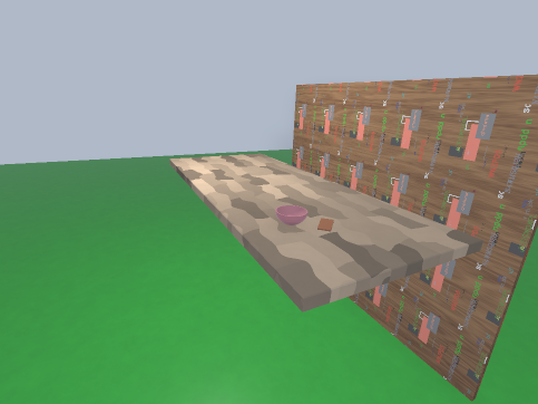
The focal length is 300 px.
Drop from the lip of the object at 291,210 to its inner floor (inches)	0.9
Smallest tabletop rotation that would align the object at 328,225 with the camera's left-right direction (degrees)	73
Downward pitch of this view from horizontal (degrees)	19
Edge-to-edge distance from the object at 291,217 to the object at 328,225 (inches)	1.4
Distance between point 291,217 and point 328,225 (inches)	3.9
